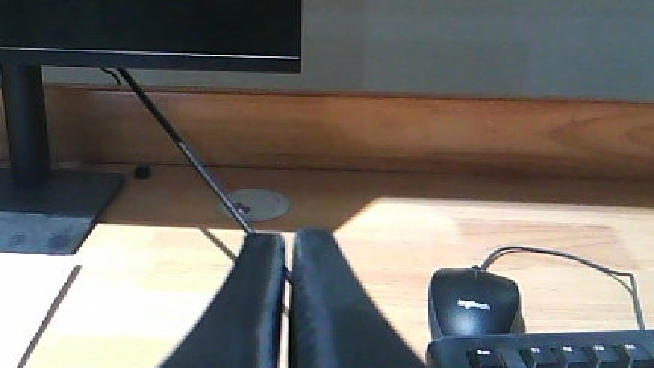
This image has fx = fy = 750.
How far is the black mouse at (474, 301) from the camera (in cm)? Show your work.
Physical size ≈ 5.8 cm
Opposite edges: (429, 305), (520, 298)
Apparent size = √((520 - 429)² + (305 - 298)²) = 91 px
Depth = focal length · physical size / apparent size = 750 · 5.8 / 91 = 47.8 cm
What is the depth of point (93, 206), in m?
0.67
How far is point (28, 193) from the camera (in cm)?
69.7
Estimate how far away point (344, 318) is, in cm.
8.9
